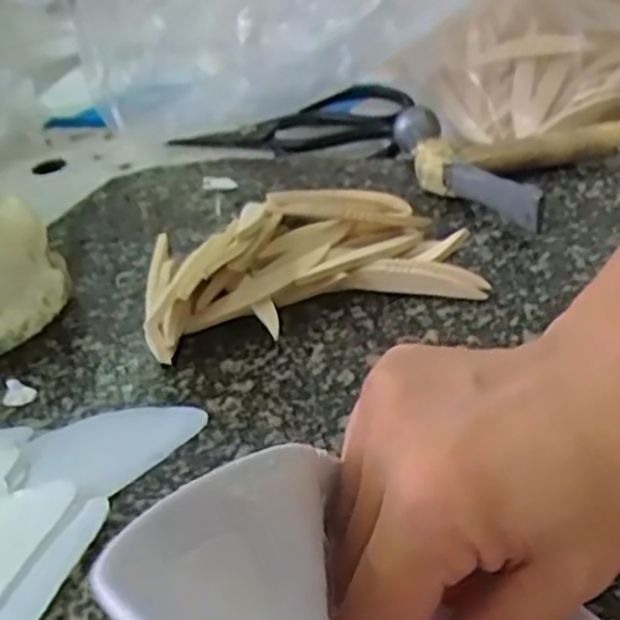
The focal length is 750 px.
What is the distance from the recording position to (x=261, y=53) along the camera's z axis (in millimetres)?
511

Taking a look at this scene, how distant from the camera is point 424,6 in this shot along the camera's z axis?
457mm

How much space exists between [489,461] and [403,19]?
0.376 m

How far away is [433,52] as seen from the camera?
489 mm

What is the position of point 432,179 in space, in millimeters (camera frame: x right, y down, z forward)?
(68, -73, 417)

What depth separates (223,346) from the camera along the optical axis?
342 mm

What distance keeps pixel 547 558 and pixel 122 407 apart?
0.675 ft

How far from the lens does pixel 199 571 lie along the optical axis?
128mm

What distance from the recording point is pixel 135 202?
464 millimetres

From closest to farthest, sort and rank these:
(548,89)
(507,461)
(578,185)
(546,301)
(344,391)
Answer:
(507,461)
(344,391)
(546,301)
(578,185)
(548,89)

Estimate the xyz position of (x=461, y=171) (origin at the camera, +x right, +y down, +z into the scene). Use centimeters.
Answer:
(8.3, -7.5, 40.4)

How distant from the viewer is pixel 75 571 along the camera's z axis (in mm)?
255

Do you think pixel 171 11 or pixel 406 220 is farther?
pixel 171 11

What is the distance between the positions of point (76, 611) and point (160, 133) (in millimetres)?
365

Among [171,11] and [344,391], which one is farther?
[171,11]

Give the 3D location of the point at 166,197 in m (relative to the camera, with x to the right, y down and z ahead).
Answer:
(-0.087, -0.068, 0.466)

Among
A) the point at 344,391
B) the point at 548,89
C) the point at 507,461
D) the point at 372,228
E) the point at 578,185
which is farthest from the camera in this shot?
the point at 548,89

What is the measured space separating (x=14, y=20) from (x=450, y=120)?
0.853 metres

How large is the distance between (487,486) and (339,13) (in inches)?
15.77

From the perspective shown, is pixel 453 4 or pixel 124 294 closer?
pixel 124 294

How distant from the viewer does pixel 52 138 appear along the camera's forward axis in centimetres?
61.5

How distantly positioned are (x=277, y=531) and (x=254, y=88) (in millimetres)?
409

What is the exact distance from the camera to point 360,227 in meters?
0.378
